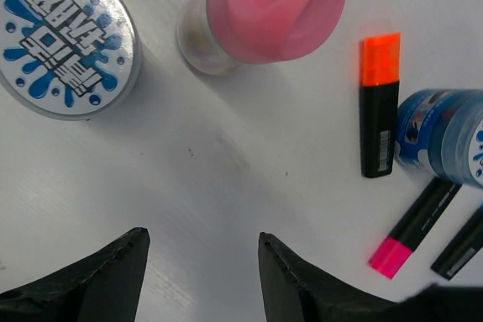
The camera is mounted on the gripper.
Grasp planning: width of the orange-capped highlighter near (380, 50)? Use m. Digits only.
0.026
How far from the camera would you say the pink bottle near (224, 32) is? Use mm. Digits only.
116
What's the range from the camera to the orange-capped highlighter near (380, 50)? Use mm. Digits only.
226
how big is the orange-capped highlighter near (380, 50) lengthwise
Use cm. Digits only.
10.2
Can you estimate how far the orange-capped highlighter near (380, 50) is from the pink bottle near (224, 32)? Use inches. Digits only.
6.4
